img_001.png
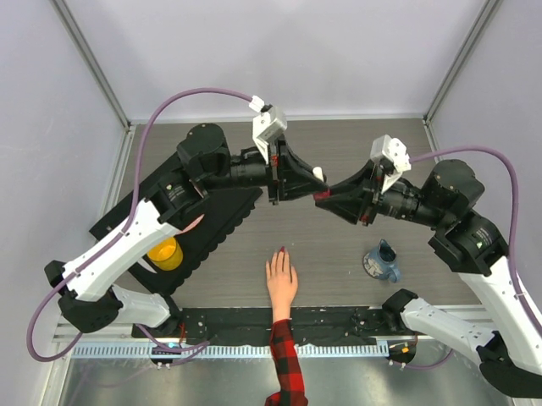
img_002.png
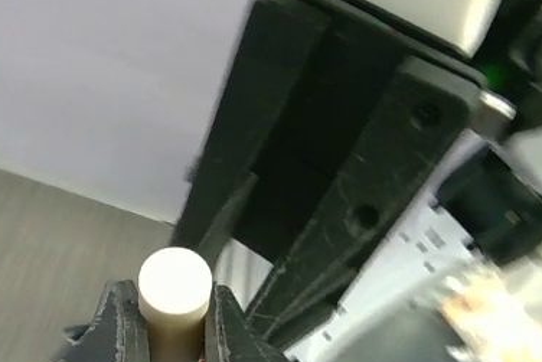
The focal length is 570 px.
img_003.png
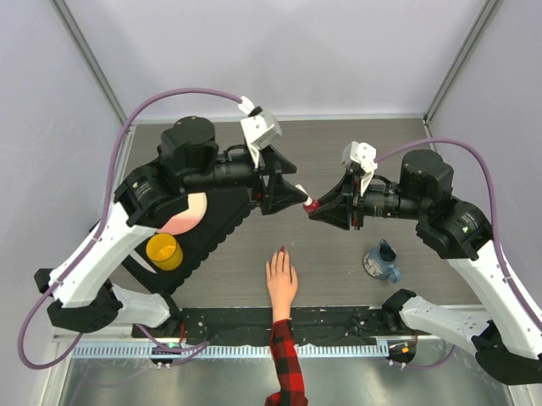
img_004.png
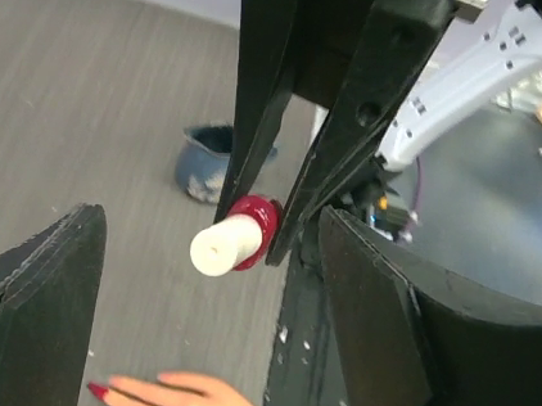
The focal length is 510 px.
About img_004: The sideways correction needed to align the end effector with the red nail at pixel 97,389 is 125 mm to the left.
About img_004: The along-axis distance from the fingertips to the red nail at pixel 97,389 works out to 59 mm.
